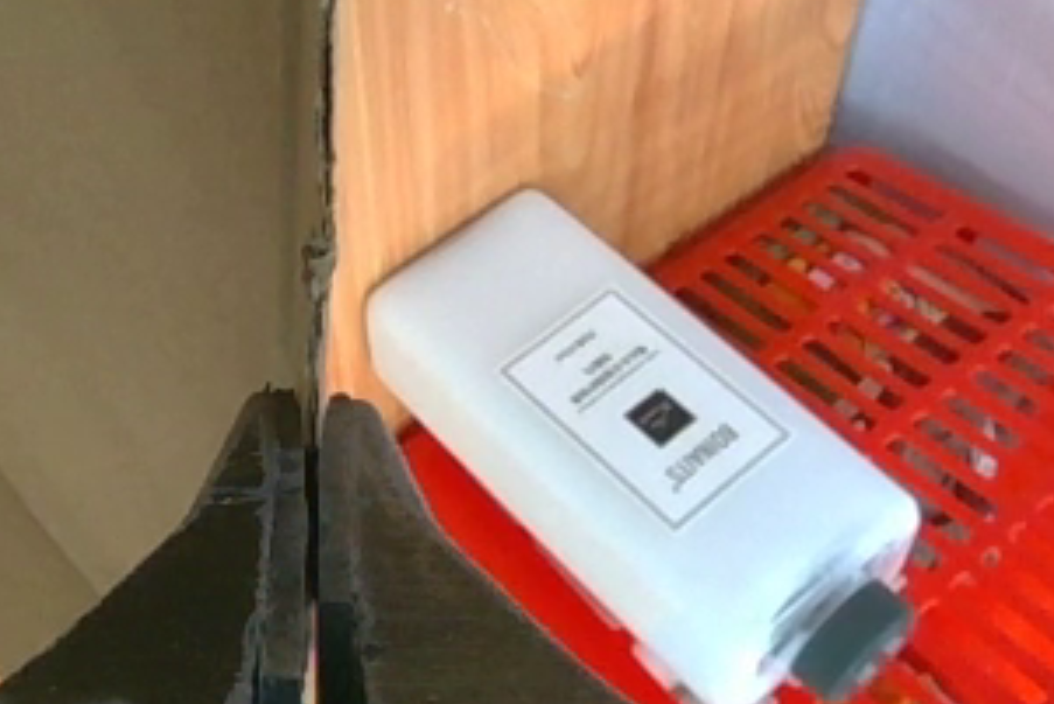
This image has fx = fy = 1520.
### For someone standing behind the camera and looking the same way, is the white bottle near [726, 527] to their left or right?
right

### In which direction, right or left, would the white bottle near [726, 527] travel across the frame if it were taken away from the middle?
right

